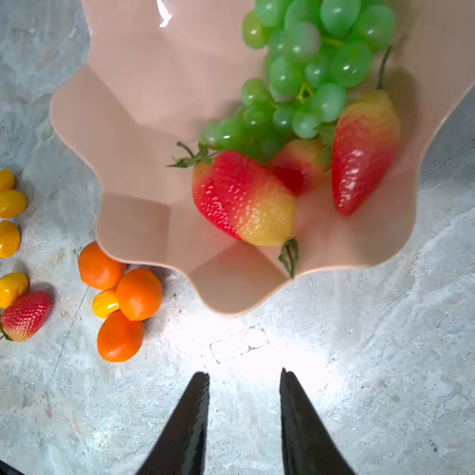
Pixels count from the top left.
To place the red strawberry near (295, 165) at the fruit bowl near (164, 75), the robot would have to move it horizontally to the left in the image.
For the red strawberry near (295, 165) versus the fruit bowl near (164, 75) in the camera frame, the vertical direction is down.
